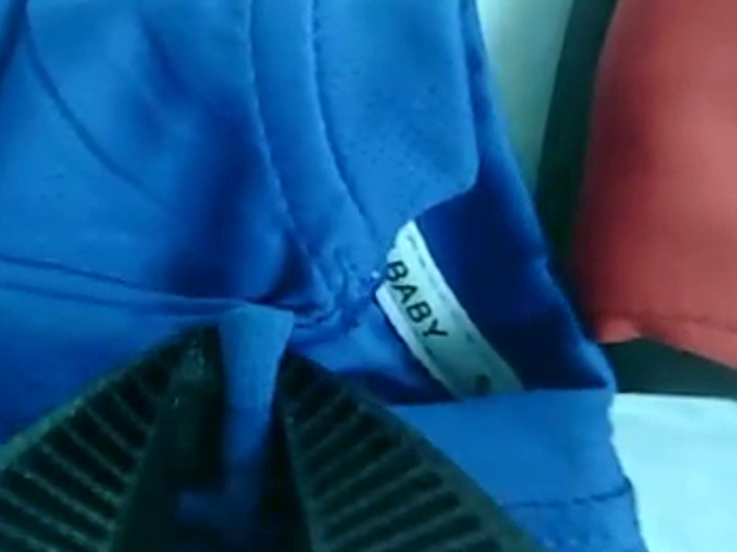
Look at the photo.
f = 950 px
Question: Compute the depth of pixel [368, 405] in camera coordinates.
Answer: 4 inches

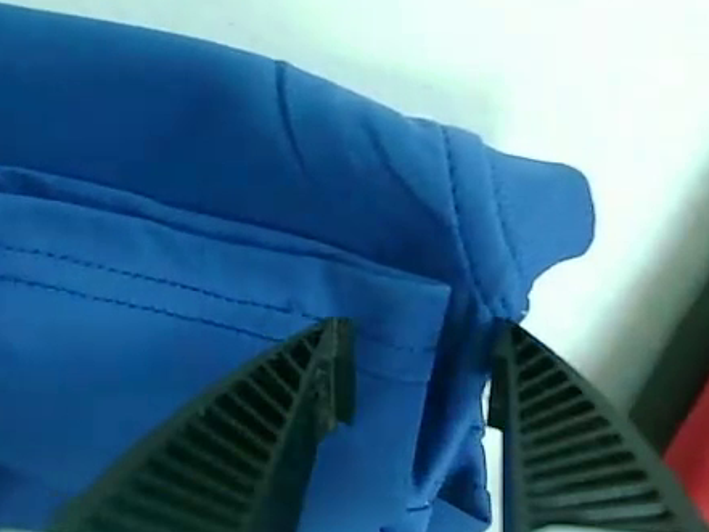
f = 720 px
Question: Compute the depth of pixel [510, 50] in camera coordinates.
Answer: 6 inches

